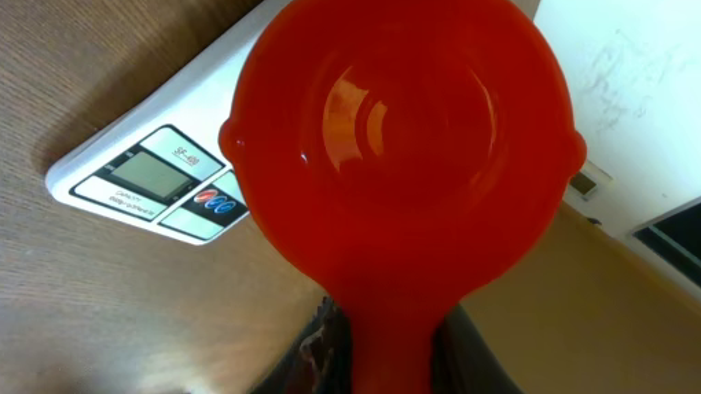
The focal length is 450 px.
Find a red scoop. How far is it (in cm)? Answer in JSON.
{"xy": [402, 143], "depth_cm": 9.1}
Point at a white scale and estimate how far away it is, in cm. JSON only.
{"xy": [147, 176], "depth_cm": 23.5}
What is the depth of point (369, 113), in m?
0.091
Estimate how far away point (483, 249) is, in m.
0.090
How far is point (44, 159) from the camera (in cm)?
20.3
